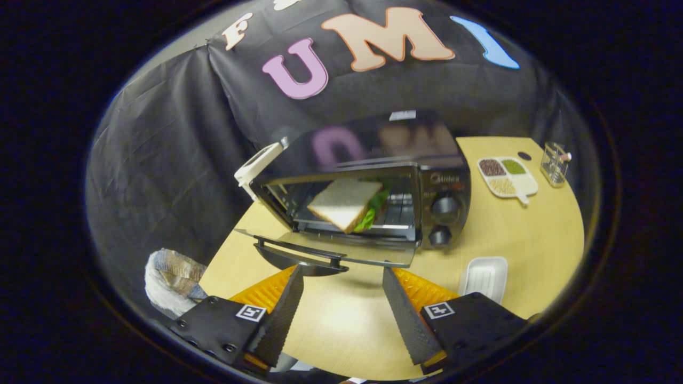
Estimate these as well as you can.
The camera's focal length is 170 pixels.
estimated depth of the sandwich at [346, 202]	10.6 inches
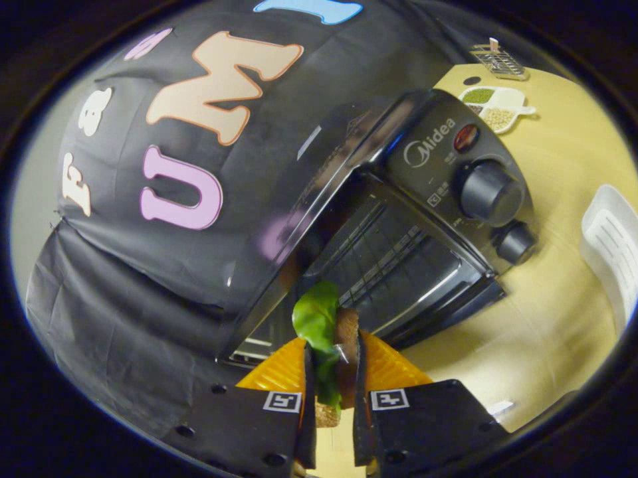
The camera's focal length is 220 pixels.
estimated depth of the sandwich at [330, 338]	4.5 inches
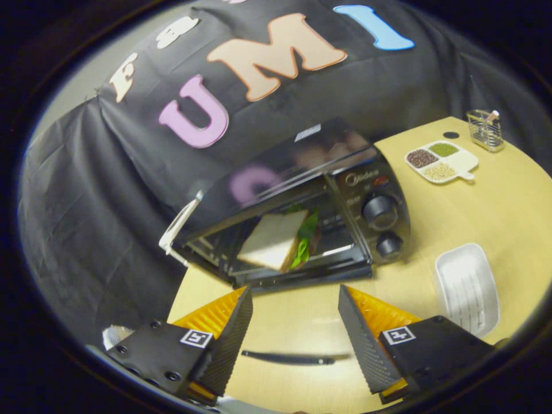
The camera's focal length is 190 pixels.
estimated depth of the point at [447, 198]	8.8 inches
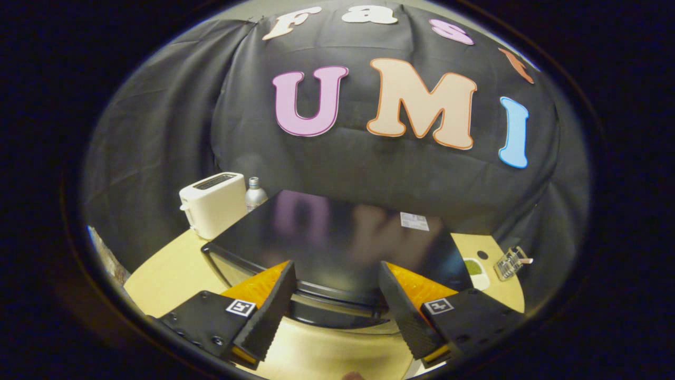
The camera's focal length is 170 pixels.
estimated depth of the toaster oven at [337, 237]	8.0 inches
